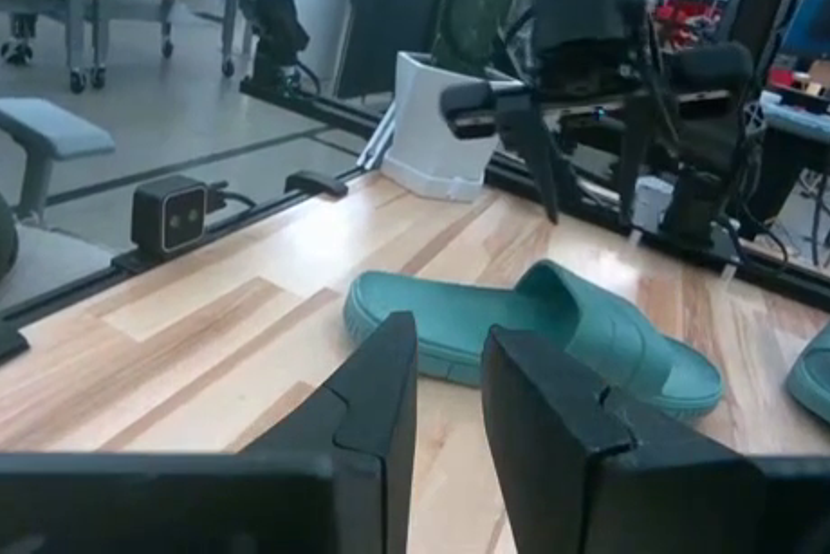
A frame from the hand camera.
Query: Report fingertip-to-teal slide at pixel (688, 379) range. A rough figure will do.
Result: roughly 353 millimeters
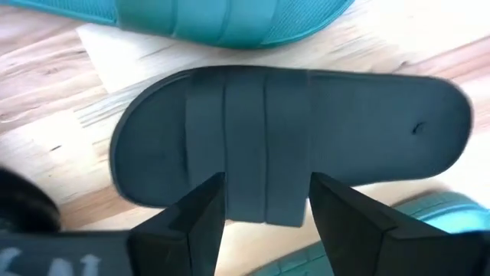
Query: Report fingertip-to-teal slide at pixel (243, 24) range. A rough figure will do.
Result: roughly 80 millimeters
